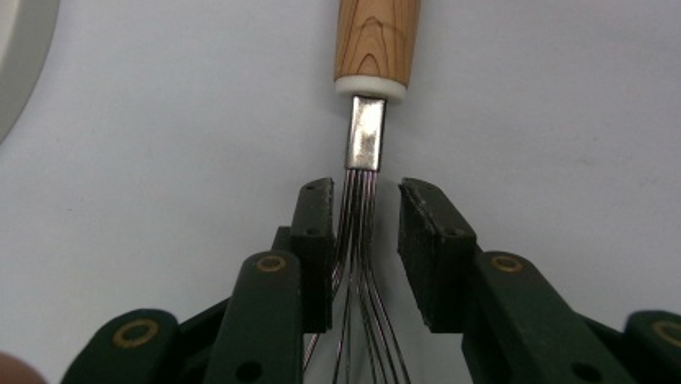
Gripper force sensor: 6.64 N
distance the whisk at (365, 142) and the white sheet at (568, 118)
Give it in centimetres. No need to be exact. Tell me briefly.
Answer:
Best guess: 6 cm.
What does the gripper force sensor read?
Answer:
The gripper force sensor reads 6.64 N.
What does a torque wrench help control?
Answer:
A torque wrench helps control how tightly a bolt or nut is turned.
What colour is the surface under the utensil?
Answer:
The surface is a pale greyish white.
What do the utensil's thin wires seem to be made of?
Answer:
The thin wires seem to be made of metal.
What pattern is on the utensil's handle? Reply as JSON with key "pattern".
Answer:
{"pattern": "wood grain"}
